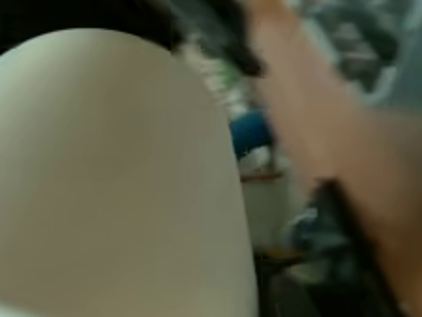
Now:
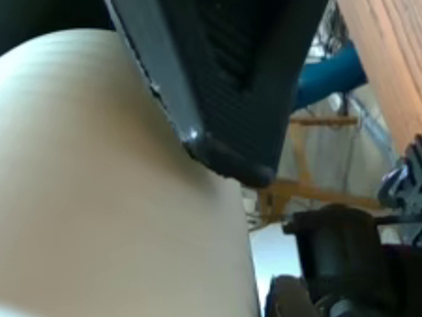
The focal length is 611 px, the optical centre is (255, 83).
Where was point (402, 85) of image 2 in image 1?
[303, 134]
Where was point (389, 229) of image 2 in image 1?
[299, 269]
